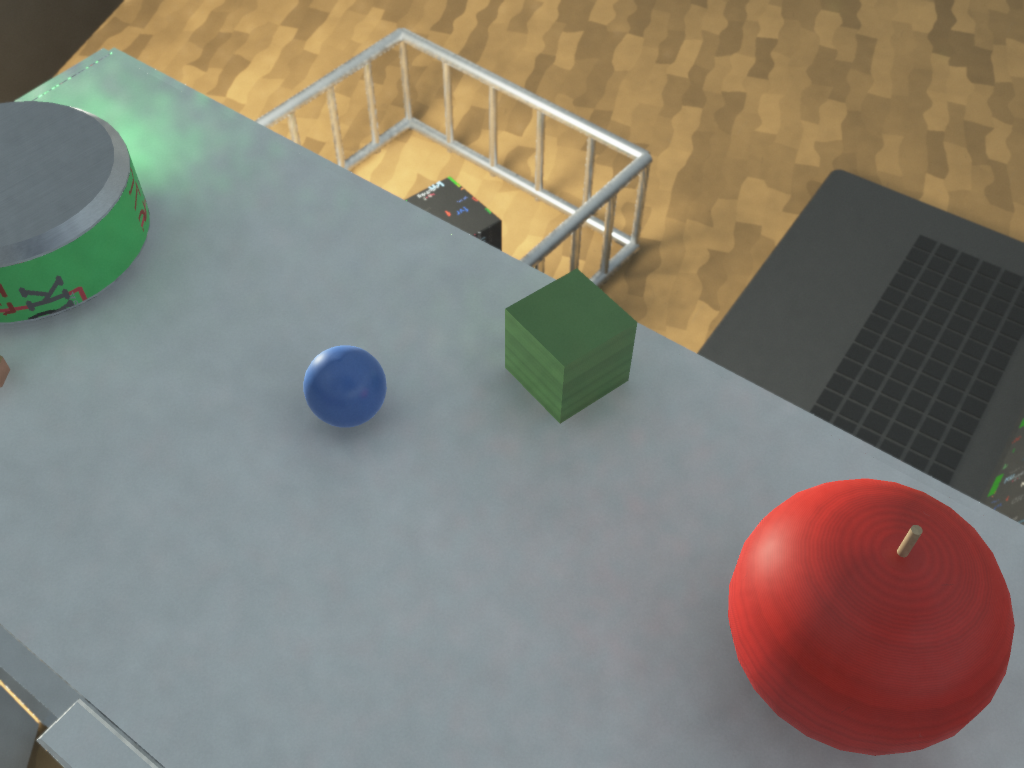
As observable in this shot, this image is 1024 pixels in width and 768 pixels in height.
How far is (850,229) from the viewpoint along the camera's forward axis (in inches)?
36.38

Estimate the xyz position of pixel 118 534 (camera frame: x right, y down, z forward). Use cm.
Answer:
(-11.6, 4.5, 30.7)

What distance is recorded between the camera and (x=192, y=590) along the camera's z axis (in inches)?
11.67

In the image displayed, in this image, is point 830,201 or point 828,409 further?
point 830,201

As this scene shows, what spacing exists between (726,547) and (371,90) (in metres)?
0.737

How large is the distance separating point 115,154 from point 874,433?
605 millimetres

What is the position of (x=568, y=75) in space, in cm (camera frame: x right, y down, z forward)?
(5.9, -32.1, 108.1)

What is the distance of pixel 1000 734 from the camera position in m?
0.273

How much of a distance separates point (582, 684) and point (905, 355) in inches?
25.05

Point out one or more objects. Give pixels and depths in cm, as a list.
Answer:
- ball (345, 386): 31.3 cm

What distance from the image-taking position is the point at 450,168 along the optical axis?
989 millimetres

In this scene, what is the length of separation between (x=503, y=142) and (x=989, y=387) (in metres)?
0.493

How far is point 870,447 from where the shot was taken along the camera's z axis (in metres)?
0.329

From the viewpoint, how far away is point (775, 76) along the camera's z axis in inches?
42.62

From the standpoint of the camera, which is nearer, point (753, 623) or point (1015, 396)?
point (753, 623)

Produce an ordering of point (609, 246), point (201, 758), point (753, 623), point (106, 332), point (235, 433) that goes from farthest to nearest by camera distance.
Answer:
point (609, 246), point (106, 332), point (235, 433), point (201, 758), point (753, 623)

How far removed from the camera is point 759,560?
9.89 inches

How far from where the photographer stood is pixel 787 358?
2.729 feet
